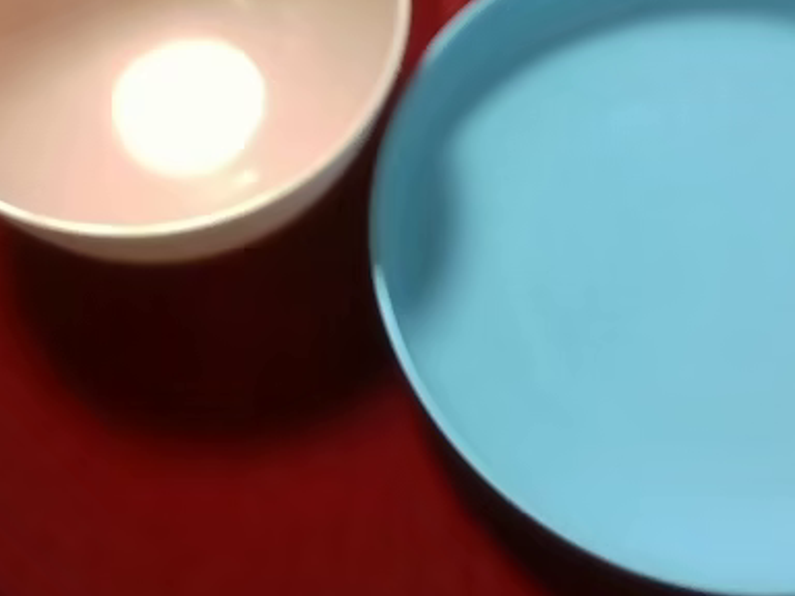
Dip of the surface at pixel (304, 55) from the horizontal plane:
49°
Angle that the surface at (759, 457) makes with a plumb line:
80°
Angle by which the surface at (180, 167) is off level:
4°
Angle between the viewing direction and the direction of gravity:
19°
